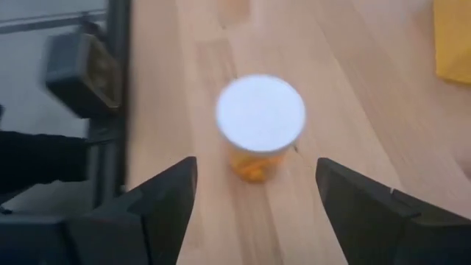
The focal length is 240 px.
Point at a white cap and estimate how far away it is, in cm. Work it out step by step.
Location: (260, 110)
Edge pixels: (215, 113), (305, 113)
Size in the image = 305 - 215 = 90 px
Real size ≈ 4.9 cm
Distance = focal length × real size / size in the image = 240 × 4.9 / 90 = 13.1 cm
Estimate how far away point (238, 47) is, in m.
0.230
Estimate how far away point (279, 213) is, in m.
0.174
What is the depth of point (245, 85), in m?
0.137
